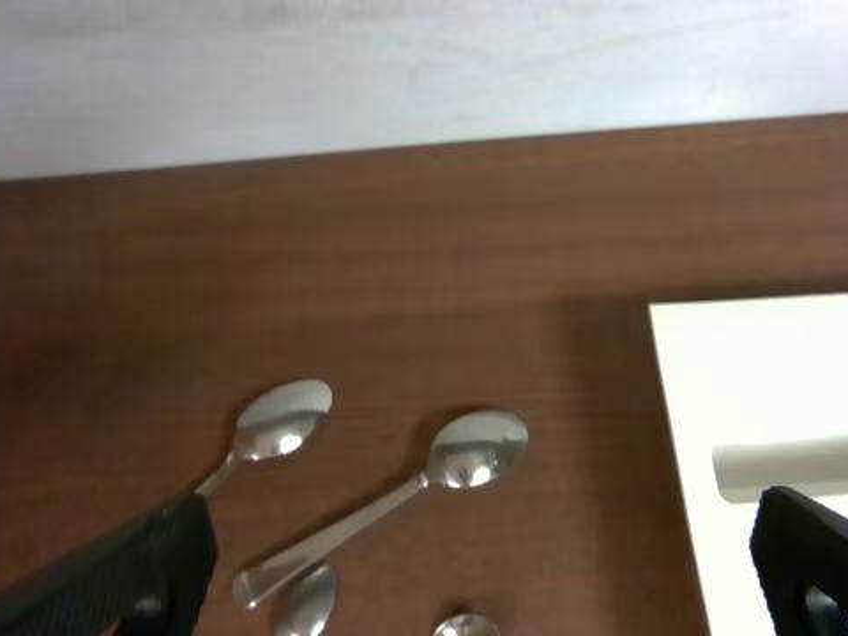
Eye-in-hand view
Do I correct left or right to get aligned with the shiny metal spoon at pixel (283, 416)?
left

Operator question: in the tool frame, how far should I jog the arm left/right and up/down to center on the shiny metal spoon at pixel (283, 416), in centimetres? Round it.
left by 12 / down by 14

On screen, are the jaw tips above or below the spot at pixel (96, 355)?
below

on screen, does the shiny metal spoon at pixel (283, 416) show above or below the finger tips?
above

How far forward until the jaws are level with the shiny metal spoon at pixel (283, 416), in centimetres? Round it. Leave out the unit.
22

